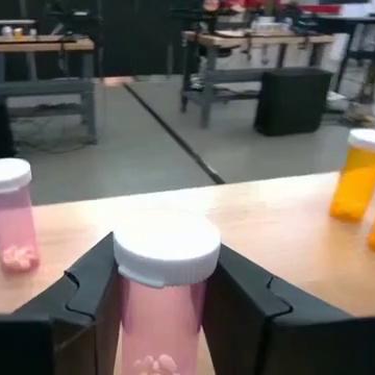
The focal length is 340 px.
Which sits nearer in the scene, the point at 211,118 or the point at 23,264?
the point at 23,264

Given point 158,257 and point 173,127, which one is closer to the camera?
point 158,257

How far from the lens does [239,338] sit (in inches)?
2.80

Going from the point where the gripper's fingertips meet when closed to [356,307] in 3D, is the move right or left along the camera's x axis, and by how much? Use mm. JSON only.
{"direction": "right", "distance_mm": 93}

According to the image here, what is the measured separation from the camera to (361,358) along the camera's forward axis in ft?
0.14

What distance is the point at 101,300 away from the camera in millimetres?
61

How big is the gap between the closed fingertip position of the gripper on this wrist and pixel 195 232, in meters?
0.03

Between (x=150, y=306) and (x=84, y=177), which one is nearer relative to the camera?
(x=150, y=306)

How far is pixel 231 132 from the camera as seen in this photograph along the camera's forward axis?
3.27 meters

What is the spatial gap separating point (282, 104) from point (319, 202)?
2.92 meters

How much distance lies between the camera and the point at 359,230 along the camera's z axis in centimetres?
25.2

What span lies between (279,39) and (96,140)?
189.5 centimetres

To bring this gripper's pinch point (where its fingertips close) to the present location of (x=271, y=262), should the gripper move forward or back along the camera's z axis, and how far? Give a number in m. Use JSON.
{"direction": "forward", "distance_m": 0.102}

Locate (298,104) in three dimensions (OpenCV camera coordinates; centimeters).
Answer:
(93.5, -71.4, 310.0)

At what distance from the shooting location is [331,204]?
267mm

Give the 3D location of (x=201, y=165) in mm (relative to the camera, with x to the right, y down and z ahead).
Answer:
(92, -168, 2595)

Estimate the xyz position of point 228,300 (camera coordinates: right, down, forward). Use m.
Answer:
(0.009, 0.025, 0.076)

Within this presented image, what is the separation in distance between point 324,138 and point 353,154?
328.0 cm

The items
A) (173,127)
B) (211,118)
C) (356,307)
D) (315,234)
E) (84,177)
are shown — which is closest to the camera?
(356,307)

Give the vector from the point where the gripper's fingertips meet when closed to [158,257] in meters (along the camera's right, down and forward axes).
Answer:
(0.001, -0.004, -0.033)

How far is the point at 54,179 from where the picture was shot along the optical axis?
7.282 feet

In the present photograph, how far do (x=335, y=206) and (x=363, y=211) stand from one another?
1.8cm

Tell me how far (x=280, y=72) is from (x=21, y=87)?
6.994 ft

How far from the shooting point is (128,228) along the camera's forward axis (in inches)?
3.39

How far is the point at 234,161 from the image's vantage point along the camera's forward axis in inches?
106.59

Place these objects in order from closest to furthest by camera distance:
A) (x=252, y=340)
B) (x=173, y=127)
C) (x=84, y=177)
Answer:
1. (x=252, y=340)
2. (x=84, y=177)
3. (x=173, y=127)

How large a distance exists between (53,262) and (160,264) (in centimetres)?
13.8
